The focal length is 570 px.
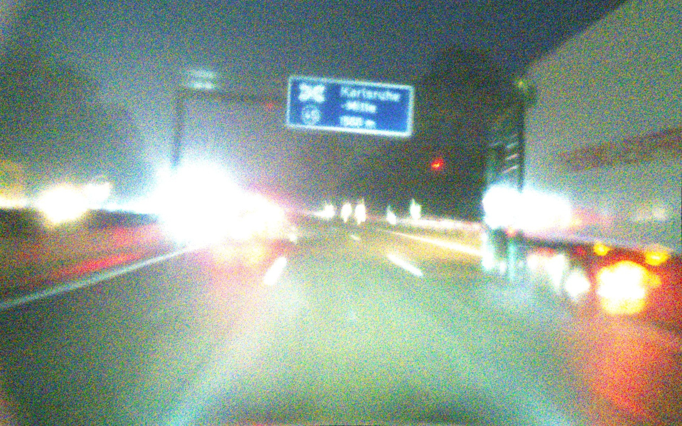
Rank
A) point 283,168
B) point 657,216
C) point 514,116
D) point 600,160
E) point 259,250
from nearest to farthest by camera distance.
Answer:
1. point 657,216
2. point 600,160
3. point 514,116
4. point 259,250
5. point 283,168

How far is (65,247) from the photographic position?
14.2m

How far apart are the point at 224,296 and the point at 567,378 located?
630 centimetres

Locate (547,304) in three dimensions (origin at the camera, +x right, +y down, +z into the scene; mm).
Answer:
(2861, 1288, 8154)

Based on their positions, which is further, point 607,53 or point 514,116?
point 514,116

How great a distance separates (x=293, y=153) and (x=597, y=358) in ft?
81.4

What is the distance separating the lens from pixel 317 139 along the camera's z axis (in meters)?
29.9

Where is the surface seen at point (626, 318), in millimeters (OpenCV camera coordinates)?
(3285, 1223, 6728)

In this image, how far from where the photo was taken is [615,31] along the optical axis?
7458 millimetres

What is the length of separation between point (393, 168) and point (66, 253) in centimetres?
1896

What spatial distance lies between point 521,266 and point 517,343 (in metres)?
4.25

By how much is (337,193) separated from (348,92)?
5.08 meters

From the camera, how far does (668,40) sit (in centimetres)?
627

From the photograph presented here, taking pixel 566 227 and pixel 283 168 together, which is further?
pixel 283 168

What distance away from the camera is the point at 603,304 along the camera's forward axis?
286 inches

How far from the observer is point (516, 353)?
6238mm

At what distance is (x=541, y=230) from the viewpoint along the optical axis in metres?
10.1

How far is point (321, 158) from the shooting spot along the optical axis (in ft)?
98.4

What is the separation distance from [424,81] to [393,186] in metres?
5.43

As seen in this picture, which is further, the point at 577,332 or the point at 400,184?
the point at 400,184

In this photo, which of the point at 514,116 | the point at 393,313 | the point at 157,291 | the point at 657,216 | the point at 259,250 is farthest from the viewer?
the point at 259,250

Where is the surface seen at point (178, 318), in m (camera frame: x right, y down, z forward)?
(-2.40, 1.48, 8.21)

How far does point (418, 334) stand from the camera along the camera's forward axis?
23.7 feet
